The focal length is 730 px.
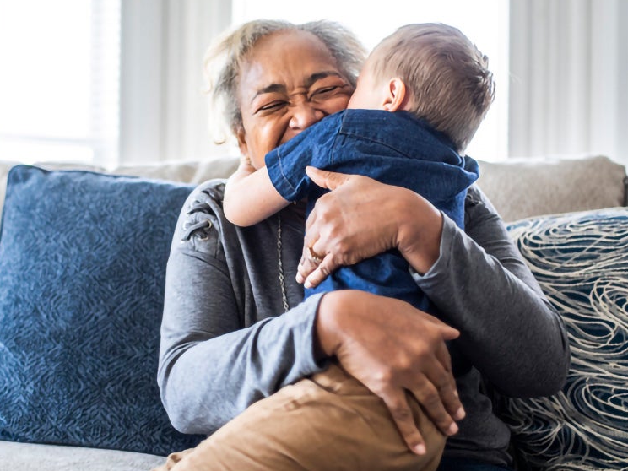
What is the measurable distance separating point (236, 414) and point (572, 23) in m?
2.16

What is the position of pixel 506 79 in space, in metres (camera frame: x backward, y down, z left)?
(-2.68, -0.58, -0.71)

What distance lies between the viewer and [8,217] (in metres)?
1.61

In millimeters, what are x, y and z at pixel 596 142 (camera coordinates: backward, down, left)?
(-2626, -336, -1018)

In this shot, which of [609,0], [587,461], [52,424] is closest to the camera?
[587,461]

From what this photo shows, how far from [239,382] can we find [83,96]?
214cm

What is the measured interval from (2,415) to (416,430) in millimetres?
939

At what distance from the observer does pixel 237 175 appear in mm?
1329

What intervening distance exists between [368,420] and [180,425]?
1.31ft

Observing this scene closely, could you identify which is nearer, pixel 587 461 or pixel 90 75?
pixel 587 461

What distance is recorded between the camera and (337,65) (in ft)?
4.55

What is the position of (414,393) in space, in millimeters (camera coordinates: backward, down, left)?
(-935, 203, -129)

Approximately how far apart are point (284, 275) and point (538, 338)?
43cm

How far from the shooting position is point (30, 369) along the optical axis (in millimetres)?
1454

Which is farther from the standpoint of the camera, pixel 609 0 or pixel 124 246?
pixel 609 0

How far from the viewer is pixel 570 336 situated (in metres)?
1.29

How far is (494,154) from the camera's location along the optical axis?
2706 mm

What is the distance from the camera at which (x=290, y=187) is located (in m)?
1.14

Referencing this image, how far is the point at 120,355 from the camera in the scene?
1.44 metres

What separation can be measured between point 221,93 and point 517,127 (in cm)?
153

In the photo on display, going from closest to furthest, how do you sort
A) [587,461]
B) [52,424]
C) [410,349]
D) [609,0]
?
[410,349], [587,461], [52,424], [609,0]

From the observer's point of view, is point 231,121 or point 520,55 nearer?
point 231,121

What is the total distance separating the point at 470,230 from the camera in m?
1.31
